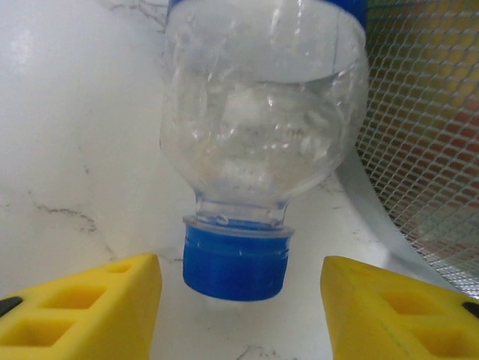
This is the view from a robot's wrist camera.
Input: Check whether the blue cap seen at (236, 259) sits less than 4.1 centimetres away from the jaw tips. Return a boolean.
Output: True
